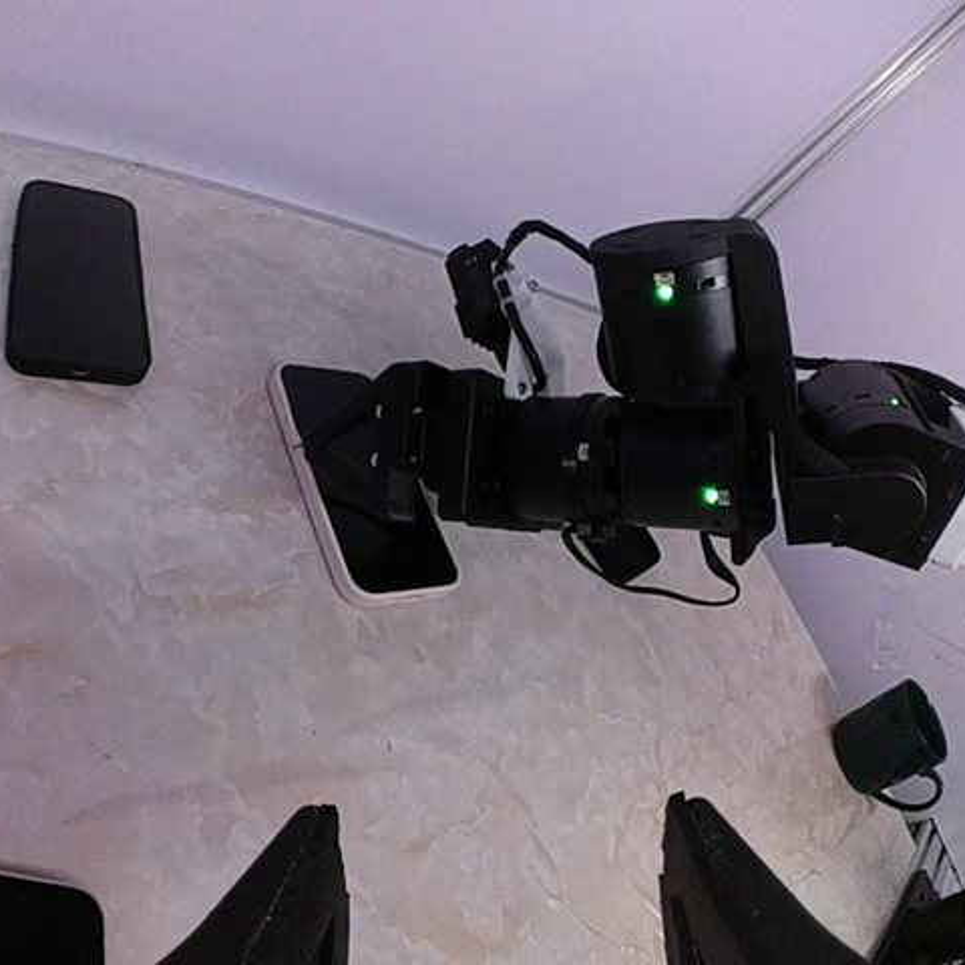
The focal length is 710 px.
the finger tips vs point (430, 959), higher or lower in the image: higher
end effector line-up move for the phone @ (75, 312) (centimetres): 20.9 to the left, then 3.0 up
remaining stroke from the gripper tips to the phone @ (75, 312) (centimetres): 25.0
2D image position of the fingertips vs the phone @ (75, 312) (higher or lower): lower
